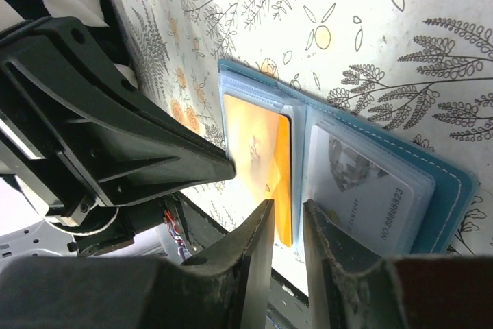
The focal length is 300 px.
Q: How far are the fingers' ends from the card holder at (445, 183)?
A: 0.075 m
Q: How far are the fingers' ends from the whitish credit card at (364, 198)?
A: 0.045 m
